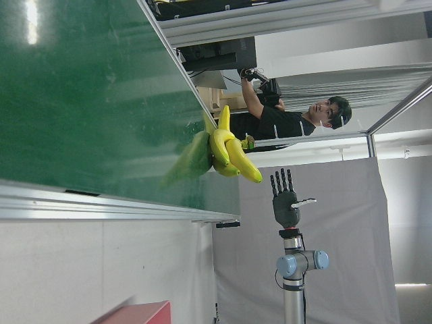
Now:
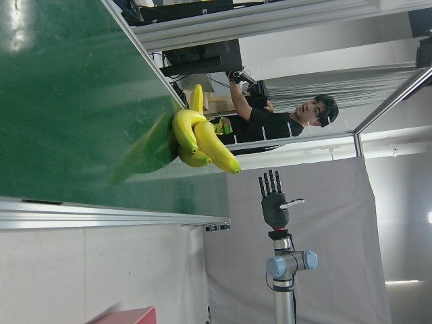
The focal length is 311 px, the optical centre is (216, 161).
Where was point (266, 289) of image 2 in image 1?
[275, 287]
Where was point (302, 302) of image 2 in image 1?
[310, 302]
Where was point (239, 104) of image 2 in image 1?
[250, 102]
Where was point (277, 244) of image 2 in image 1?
[288, 242]
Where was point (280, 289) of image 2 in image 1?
[290, 288]
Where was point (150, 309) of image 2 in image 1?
[165, 303]
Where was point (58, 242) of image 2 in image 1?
[78, 234]
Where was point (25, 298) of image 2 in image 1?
[47, 288]
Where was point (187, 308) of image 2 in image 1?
[197, 303]
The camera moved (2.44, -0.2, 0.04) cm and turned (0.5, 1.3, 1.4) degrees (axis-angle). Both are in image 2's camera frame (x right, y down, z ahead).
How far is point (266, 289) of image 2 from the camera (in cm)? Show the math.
Match in image 1: (275, 287)
Lens distortion: small
Without the rotation = (275, 287) rotated by (-0.5, -1.3, -1.4) degrees = (271, 288)
Disparity in x = 271 − 266 = 5 px, too small to triangulate
Depth ≈ 169.4 cm
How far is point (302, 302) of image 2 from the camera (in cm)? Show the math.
Match in image 1: (310, 302)
Lens distortion: small
Without the rotation = (310, 302) rotated by (-0.5, -1.3, -1.4) degrees = (306, 302)
Disparity in x = 306 − 302 = 4 px, too small to triangulate
Depth ≈ 162.5 cm
